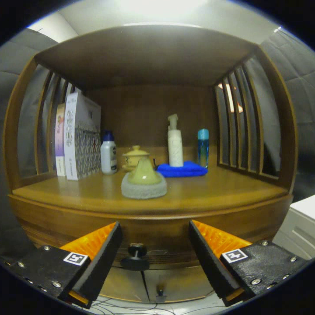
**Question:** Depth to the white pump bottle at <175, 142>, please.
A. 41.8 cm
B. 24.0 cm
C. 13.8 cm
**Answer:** A.

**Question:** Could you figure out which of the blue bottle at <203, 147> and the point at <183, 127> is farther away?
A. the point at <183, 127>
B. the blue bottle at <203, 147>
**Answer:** A.

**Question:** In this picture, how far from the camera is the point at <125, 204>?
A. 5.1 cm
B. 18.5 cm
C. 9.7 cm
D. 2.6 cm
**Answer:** B.

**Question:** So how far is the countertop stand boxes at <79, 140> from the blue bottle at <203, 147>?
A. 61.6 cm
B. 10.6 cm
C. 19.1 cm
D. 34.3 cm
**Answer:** D.

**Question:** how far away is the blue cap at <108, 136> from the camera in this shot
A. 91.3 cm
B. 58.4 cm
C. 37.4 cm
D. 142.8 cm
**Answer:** C.

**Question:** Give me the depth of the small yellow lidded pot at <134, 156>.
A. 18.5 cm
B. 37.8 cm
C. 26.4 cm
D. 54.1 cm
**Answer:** B.

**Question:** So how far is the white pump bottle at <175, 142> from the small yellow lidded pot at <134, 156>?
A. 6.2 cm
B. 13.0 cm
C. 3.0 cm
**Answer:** B.

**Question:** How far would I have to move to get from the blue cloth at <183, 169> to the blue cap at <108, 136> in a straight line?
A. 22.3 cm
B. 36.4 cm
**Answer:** A.

